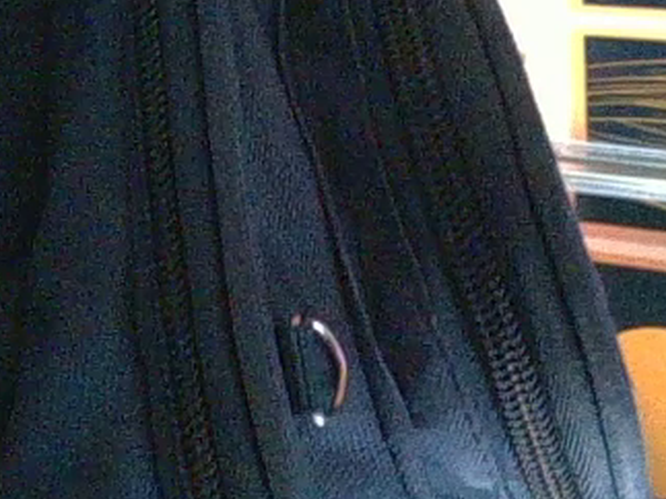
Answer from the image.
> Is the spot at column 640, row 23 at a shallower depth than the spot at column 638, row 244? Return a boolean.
True
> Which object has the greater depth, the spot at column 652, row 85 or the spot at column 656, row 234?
spot at column 656, row 234
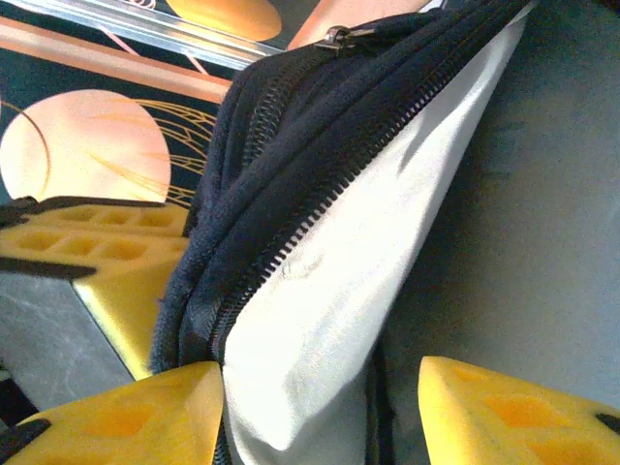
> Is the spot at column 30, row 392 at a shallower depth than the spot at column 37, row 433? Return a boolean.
False
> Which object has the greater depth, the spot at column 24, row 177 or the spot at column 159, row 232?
spot at column 24, row 177
